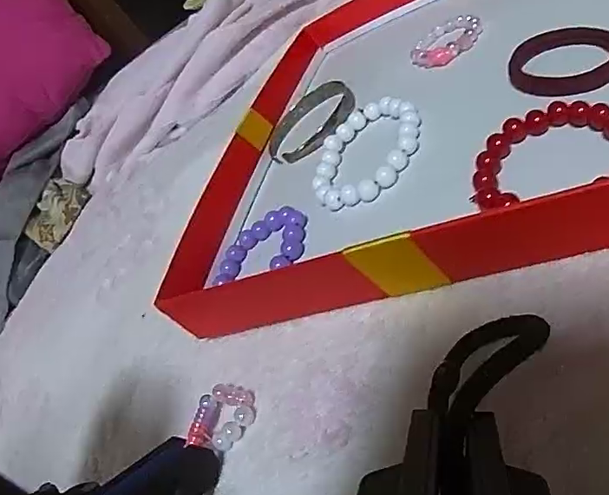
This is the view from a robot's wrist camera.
the depth at pixel (448, 227) in centimeters?
15.3 cm
Can you tell how far pixel (153, 235) is from the camera in centimeters?
42.1 cm
Can you estimate how far pixel (587, 320) is from pixel (153, 235) in centimeters?
35.2 cm
Say which is nearer to the lens: pixel (429, 181) or pixel (587, 320).
pixel (587, 320)
which is nearer, pixel (140, 181) or pixel (346, 82)
pixel (346, 82)
In the actual world, pixel (140, 181) is how far from pixel (429, 181) in centimeters?
43.6 cm
